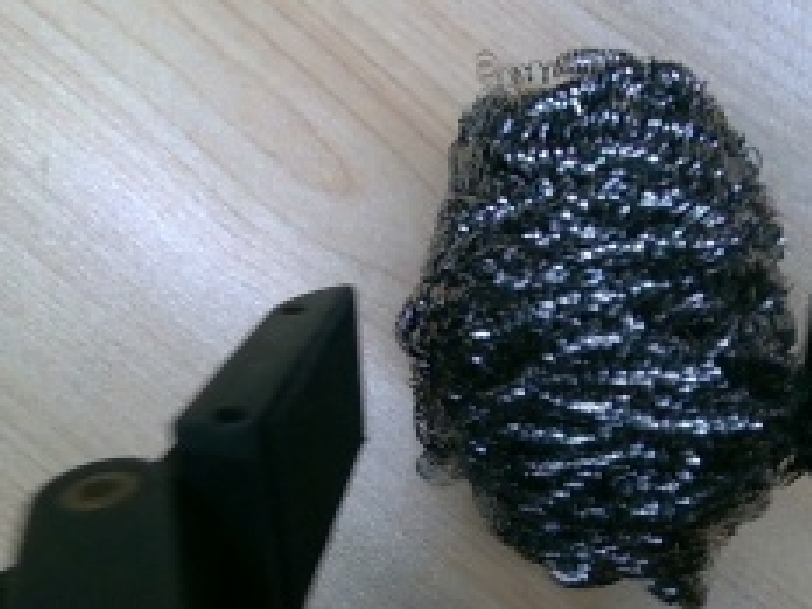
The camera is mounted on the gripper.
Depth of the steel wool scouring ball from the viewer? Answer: 8.6 cm.
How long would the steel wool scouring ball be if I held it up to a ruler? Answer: 6.1 cm.
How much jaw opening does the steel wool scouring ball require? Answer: 4.3 cm.
